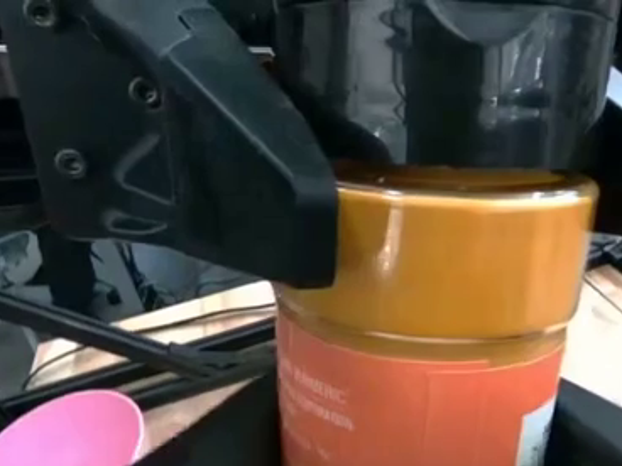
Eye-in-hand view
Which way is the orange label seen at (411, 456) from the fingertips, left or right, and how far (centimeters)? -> About 0.4cm left, I think.
